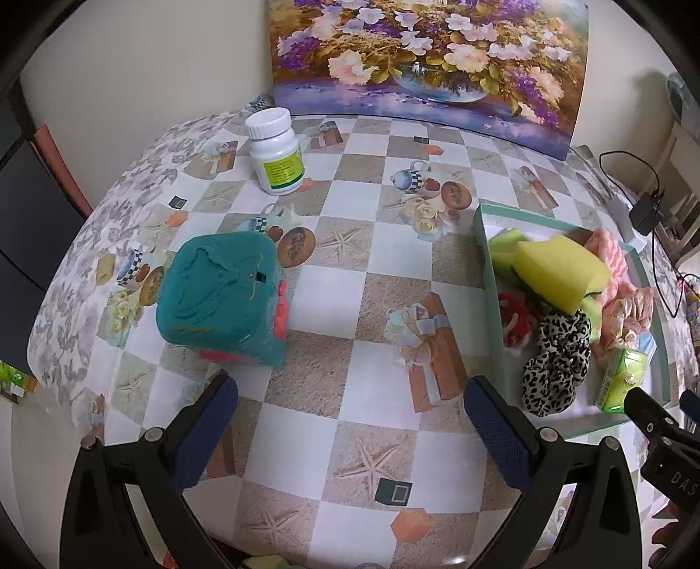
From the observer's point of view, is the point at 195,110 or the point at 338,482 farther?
the point at 195,110

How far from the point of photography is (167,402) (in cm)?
19.7

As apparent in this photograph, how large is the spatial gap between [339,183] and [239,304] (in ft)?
0.757

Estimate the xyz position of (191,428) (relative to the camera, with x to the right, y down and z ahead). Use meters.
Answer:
(-0.050, 0.040, 0.067)

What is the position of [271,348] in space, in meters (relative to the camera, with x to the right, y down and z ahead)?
(-0.054, 0.033, 0.179)

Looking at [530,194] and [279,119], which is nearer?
[279,119]

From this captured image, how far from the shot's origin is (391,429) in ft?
0.605

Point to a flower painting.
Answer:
[428, 61]

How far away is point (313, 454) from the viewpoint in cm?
17.6

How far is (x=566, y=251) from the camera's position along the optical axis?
0.177 metres

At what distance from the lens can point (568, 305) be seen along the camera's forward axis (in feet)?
0.510

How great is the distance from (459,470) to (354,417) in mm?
94

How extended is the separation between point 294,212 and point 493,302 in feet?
0.754

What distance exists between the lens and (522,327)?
0.186 meters

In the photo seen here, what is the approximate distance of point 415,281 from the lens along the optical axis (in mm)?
243

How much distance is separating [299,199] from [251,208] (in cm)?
6.1

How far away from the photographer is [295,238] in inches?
10.81

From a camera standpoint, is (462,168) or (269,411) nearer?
(269,411)

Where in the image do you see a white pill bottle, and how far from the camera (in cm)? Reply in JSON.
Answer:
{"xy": [276, 149], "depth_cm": 24.9}

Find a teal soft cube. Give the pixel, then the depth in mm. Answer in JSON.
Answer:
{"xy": [222, 298], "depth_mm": 144}
